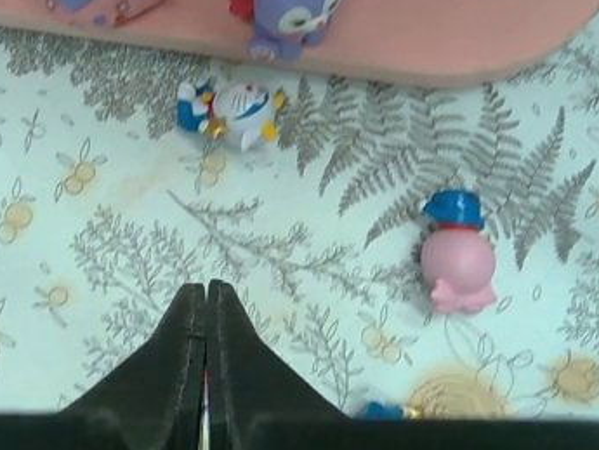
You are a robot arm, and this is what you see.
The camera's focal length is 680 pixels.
**What's the camera's distance to pixel column 19, row 87, in mm?**
316

**Depth estimate for pixel column 457, row 216, please. Use mm.**
293

**does pixel column 37, row 318 exceed 230 millimeters in distance from the camera**
Yes

**i need the depth for pixel column 427, row 207
Use mm.**
298

**What's the camera depth reading for pixel column 592, row 287, in mm?**
312

**Any idea how far pixel column 63, row 358 is from pixel column 37, row 318, in mm?**
22

**How far apart, point to point, are pixel column 457, row 216 and pixel column 19, row 87, in mm?**
211

